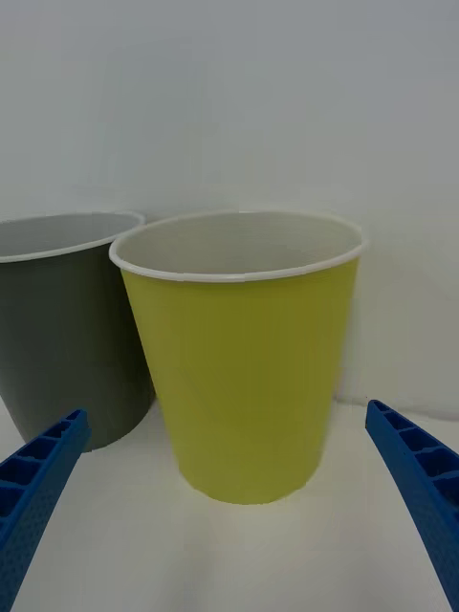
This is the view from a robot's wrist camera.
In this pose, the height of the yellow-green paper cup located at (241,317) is 229 mm.
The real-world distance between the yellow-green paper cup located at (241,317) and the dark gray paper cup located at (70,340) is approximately 186 mm.
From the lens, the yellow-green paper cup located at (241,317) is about 238 mm away.
